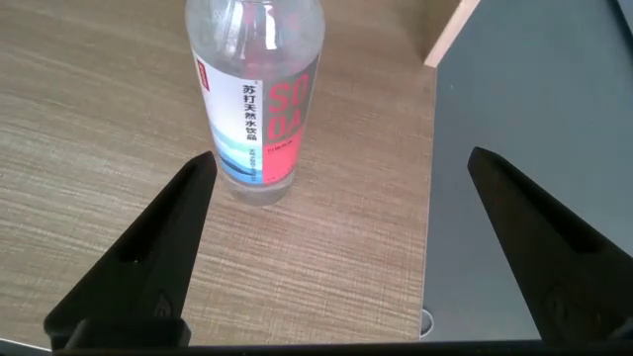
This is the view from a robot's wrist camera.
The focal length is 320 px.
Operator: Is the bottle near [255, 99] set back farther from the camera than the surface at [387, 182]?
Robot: nope
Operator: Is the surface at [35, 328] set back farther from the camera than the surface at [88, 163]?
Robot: nope
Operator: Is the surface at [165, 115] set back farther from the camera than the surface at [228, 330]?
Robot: yep
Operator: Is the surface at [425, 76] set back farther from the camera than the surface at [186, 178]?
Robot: yep
